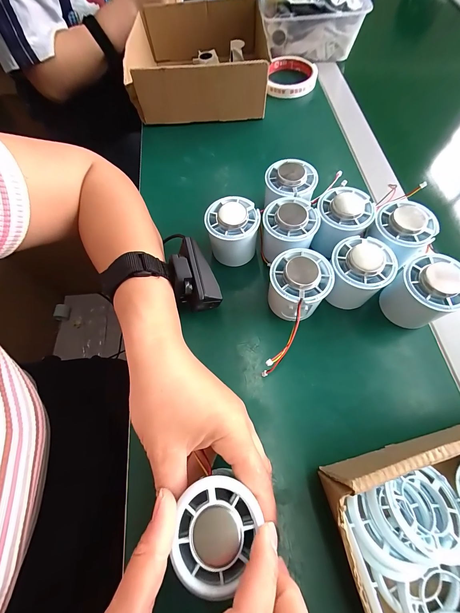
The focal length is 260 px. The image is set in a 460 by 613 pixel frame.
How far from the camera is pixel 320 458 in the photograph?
0.704 ft

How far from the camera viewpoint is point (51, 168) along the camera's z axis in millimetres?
245

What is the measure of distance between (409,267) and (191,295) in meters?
0.194

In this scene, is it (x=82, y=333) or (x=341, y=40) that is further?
(x=82, y=333)

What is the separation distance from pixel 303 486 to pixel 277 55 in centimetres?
62.4

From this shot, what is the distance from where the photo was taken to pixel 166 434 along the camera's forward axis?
6.51 inches

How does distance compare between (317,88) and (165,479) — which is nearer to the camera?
(165,479)

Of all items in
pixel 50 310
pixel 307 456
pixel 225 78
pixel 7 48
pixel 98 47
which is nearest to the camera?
pixel 307 456

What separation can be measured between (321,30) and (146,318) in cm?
54.3

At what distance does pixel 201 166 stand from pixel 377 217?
251mm

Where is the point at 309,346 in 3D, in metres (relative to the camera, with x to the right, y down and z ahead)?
(0.078, 0.040, 0.252)

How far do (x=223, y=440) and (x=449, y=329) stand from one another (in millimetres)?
308

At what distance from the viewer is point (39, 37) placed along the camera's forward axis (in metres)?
0.420

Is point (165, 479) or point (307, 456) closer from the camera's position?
point (165, 479)

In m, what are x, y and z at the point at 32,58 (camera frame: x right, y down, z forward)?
(-0.329, -0.413, 0.427)

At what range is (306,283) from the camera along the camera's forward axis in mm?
217

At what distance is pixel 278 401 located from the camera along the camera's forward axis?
0.237 m

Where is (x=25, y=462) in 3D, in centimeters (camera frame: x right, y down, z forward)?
(-15.5, 11.9, 19.4)

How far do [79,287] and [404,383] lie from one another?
1.041 meters

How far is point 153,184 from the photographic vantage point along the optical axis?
0.349 meters

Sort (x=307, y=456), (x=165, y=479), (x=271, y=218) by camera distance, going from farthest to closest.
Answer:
1. (x=271, y=218)
2. (x=307, y=456)
3. (x=165, y=479)

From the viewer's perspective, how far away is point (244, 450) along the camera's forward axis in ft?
0.549

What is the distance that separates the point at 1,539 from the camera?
16.7cm
